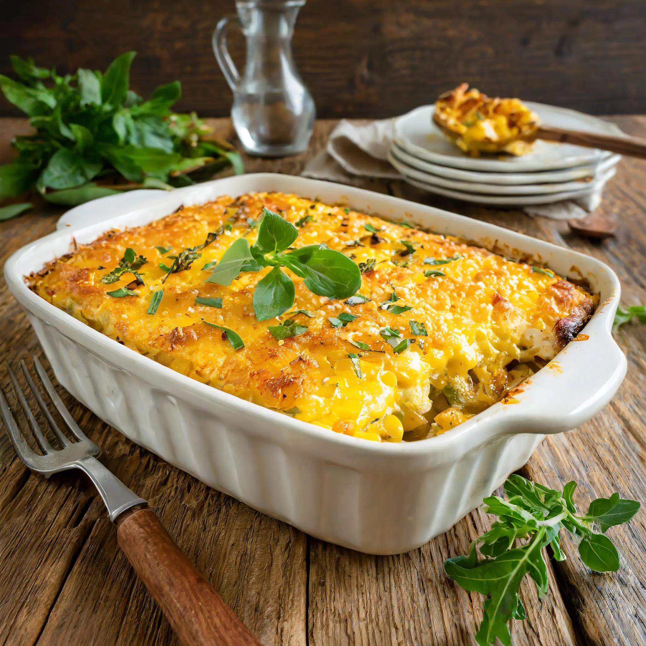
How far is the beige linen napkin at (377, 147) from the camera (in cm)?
130.1
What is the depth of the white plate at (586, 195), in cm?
119.7
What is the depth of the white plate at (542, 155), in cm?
124.9
